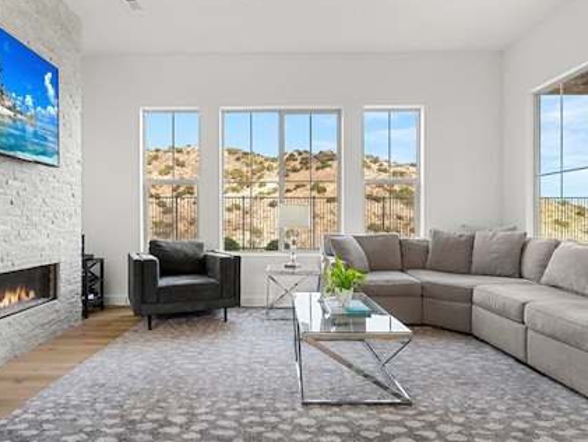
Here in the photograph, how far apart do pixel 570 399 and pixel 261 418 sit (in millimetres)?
1766

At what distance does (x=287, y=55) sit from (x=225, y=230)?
86.7 inches

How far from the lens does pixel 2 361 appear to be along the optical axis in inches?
131

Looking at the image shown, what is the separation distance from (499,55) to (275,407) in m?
5.13

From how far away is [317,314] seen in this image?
319 cm

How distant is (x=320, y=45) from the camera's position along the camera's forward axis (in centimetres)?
557

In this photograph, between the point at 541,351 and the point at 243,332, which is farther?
the point at 243,332

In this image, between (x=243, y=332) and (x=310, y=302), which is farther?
(x=243, y=332)

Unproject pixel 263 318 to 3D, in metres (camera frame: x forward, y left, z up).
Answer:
(5.01, 0.32, -0.99)

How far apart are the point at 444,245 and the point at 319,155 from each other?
1814 mm

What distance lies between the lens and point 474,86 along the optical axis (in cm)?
598

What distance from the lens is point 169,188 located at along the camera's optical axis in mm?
5948

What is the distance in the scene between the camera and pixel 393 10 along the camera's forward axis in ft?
15.3

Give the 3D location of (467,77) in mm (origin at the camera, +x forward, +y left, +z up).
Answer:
(5973, -2032, 1688)

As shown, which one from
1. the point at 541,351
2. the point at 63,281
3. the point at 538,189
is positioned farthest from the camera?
the point at 538,189

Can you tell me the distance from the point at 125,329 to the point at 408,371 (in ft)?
8.58

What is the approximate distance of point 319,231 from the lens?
6053 mm

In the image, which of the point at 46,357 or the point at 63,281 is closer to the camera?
the point at 46,357

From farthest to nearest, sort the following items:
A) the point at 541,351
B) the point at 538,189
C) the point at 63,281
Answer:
the point at 538,189
the point at 63,281
the point at 541,351

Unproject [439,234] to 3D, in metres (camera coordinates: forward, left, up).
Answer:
(5.38, -1.54, -0.14)

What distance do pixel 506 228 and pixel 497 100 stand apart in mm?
1646

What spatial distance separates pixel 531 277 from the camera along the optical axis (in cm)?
457

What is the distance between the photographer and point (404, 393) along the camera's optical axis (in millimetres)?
2782
